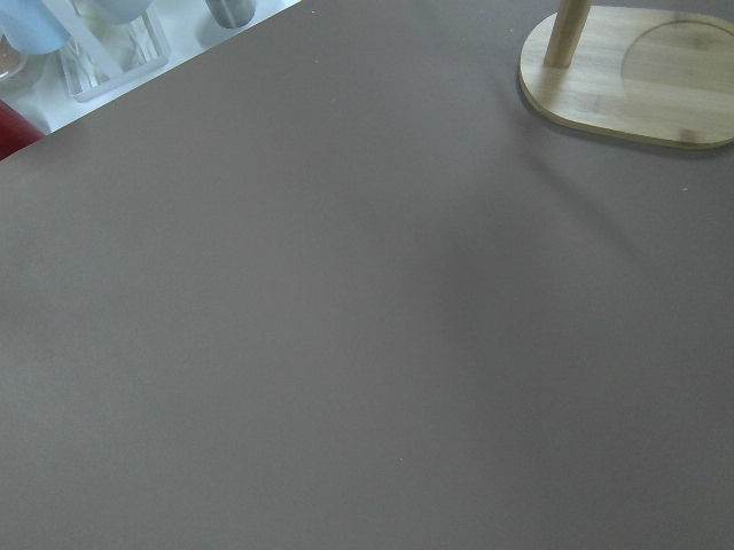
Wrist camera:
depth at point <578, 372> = 42 cm
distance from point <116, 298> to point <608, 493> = 45 cm
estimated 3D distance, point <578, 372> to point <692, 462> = 10 cm
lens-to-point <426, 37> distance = 53 cm
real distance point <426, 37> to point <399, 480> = 42 cm
